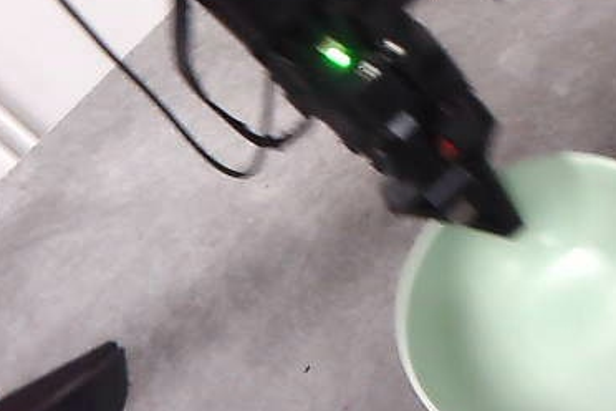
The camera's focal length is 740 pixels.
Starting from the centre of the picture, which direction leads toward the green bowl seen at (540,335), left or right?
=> right
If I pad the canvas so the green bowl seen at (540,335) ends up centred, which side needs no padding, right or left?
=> left
